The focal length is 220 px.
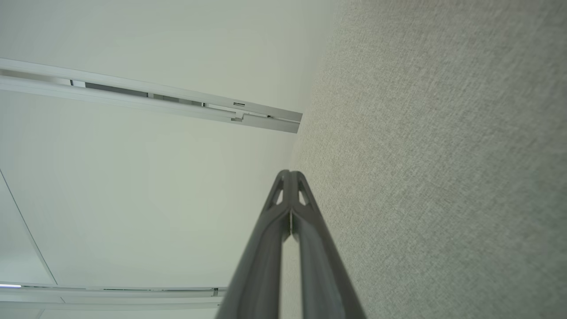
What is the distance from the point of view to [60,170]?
1.890 feet

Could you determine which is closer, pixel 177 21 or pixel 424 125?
pixel 424 125

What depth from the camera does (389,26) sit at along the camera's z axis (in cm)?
19.6

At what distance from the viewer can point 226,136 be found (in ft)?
2.10

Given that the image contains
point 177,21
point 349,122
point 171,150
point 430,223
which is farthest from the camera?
point 171,150

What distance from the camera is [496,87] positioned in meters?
0.11

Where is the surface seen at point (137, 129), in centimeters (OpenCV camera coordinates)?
(-38.1, -7.6, 56.9)

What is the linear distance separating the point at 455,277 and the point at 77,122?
0.76 m

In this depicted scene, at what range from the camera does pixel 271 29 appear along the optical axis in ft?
1.81

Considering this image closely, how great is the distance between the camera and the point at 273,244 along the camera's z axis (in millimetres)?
67

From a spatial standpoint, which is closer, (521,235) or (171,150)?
(521,235)

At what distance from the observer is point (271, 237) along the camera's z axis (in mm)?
68

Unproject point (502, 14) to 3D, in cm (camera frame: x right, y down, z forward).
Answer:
(11.7, -7.6, 10.8)

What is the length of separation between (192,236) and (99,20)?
0.65m

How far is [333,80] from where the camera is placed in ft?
0.97

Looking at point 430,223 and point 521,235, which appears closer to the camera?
point 521,235

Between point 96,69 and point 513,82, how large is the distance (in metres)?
0.70

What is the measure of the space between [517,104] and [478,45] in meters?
0.04

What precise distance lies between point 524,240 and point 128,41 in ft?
2.22

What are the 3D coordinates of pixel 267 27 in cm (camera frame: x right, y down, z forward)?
(-3.7, -32.9, 54.7)

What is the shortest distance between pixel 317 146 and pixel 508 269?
0.23 metres

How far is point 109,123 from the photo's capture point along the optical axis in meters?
0.55

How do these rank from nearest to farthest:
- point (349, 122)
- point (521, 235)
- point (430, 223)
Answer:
point (521, 235)
point (430, 223)
point (349, 122)
